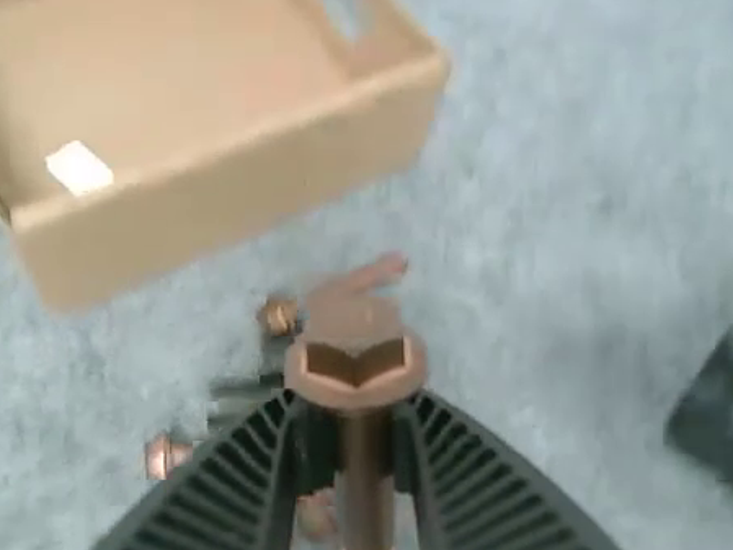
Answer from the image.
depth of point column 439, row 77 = 0.32m.
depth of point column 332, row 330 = 0.12m.
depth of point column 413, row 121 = 0.34m.
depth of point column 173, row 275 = 0.33m.
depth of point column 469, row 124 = 0.40m.
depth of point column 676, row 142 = 0.42m.
